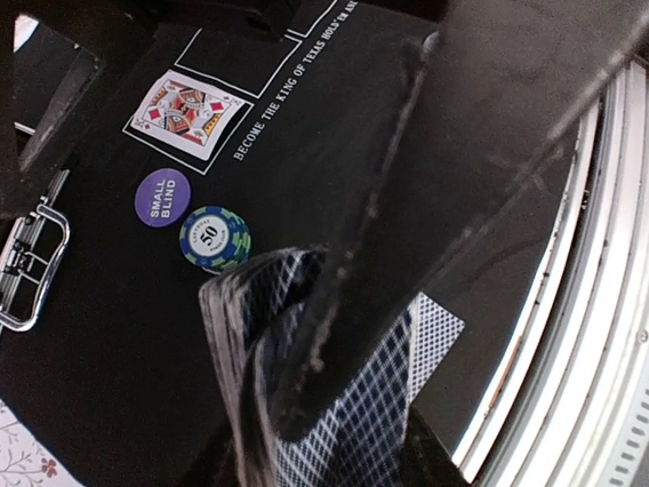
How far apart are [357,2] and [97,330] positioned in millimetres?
363

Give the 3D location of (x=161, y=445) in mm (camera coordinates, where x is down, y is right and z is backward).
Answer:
(142, -113, -232)

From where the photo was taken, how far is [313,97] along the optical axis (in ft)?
0.964

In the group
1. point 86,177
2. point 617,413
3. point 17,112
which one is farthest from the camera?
point 17,112

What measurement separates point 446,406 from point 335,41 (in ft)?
0.990

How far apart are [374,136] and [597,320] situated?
22.5 cm

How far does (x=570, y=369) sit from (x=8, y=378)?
0.448 metres

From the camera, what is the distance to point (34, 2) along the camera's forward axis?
64 millimetres

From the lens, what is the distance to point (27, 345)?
24.9 cm

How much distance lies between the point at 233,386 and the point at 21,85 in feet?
1.491

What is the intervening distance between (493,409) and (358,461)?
8.21 inches

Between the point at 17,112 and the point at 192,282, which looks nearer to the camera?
the point at 192,282

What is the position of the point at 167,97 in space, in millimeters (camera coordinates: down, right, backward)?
(-121, -132, -292)

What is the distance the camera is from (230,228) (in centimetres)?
23.8

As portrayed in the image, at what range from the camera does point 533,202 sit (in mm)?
267

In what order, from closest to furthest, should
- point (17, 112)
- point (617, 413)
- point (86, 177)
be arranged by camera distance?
point (617, 413), point (86, 177), point (17, 112)

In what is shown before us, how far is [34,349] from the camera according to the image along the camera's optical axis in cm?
24.8

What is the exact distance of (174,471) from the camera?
22.7cm

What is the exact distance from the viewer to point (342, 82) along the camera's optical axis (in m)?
0.297

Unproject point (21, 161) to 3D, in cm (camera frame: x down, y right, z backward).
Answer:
(-2.2, -8.5, -8.5)

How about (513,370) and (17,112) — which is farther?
(17,112)

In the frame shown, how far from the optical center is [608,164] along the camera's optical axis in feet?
0.909

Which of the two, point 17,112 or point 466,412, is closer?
point 466,412
